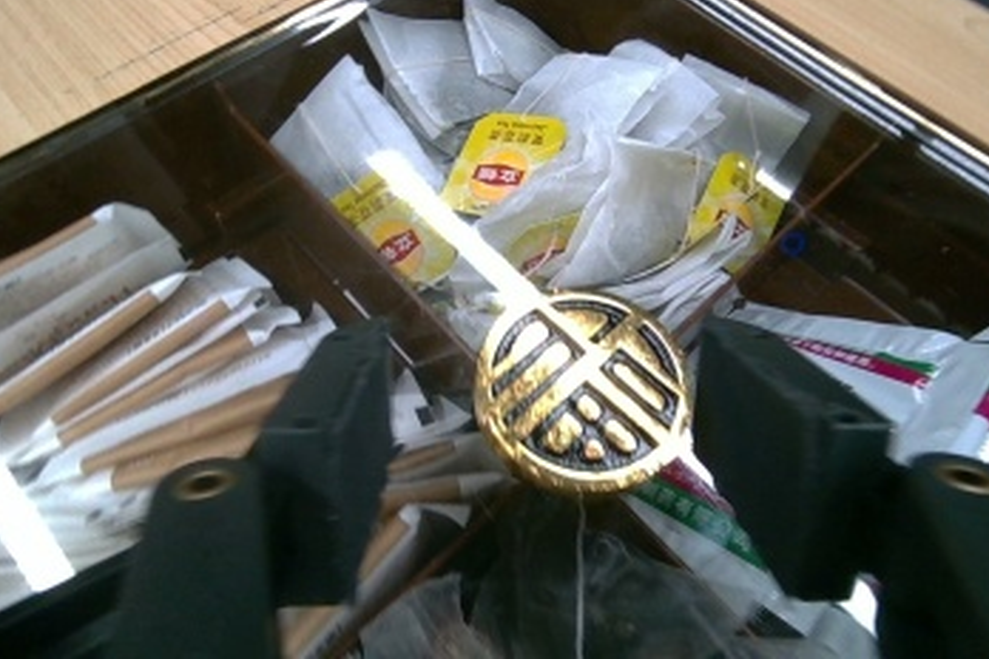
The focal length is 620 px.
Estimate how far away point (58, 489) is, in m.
0.120
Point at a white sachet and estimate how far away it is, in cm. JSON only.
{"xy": [515, 46], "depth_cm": 18.8}
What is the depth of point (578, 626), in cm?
10.1
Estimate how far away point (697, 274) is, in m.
0.141
